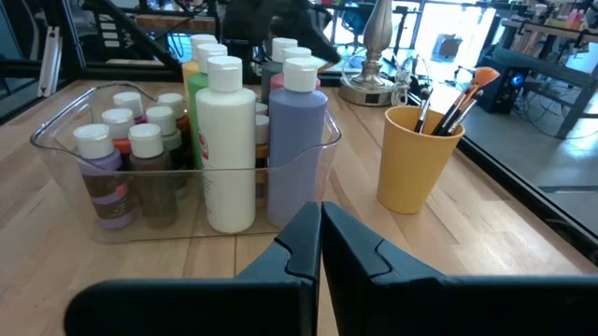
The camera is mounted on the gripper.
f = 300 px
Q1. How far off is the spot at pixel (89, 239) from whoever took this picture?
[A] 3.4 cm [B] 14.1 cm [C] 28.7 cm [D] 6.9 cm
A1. C

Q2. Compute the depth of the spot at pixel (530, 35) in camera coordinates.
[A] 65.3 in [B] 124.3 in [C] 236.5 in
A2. B

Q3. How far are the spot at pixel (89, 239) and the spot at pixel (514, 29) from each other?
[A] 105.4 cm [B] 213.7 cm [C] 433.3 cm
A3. C

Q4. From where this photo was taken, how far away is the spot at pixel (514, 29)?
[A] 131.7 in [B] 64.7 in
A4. A

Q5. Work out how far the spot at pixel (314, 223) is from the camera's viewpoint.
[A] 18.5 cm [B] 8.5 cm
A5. B

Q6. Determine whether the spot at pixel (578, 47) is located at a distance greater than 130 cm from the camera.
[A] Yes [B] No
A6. A

